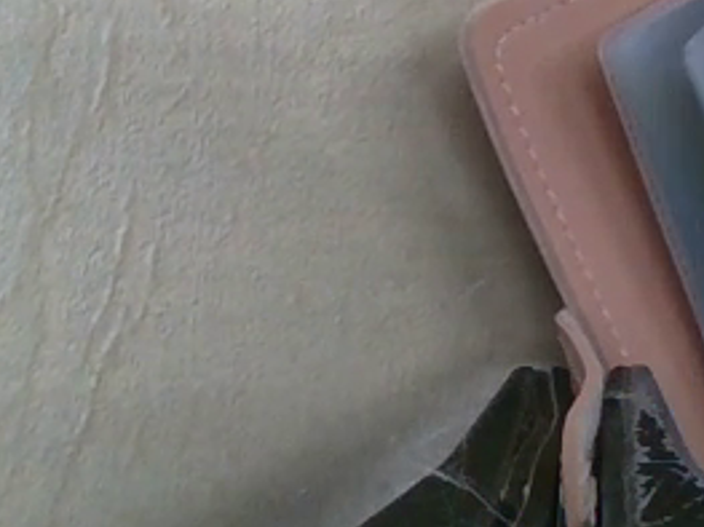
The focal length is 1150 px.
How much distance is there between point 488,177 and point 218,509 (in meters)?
0.06

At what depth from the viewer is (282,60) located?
0.501 ft

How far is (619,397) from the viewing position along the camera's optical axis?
0.12m

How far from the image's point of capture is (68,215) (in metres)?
0.15

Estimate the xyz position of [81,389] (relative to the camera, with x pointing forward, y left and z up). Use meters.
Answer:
(0.153, 0.031, -0.015)

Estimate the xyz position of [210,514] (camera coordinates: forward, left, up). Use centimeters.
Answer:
(15.9, 1.7, -3.2)

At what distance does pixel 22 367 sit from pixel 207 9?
48 millimetres

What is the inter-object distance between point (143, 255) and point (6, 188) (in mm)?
17

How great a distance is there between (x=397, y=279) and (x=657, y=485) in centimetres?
6.9

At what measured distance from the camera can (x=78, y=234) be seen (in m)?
0.15

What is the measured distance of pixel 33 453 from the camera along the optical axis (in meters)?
0.15

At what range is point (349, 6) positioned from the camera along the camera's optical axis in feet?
0.50

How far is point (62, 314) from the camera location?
0.15m

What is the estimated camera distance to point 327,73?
6.08 inches

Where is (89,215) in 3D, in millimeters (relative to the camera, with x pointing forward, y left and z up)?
(150, 30, 6)

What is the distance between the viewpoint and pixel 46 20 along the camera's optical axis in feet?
0.48

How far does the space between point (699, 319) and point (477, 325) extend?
0.03 metres

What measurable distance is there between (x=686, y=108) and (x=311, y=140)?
0.165ft
